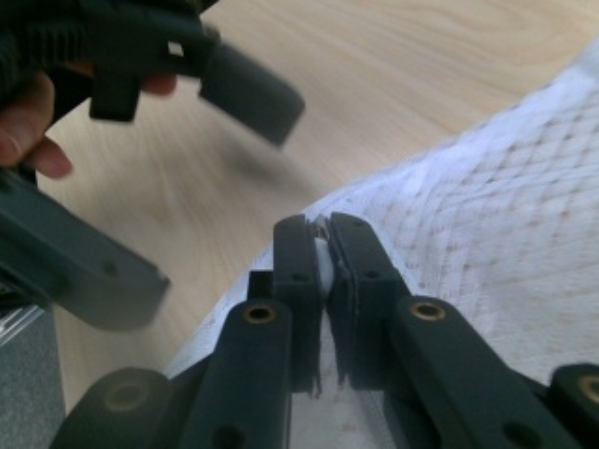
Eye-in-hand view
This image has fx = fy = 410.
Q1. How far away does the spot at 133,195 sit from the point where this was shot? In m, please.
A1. Somewhere near 0.229 metres.

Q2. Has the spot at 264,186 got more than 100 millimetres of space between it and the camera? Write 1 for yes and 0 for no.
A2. 1

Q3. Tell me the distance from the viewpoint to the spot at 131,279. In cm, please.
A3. 8.3 centimetres or so.

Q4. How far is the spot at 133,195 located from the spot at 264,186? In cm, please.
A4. Around 8.6 centimetres.

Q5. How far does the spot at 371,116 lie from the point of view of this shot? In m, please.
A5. The depth is 0.192 metres.

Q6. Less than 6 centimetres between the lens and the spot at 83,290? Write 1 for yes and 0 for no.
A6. 0

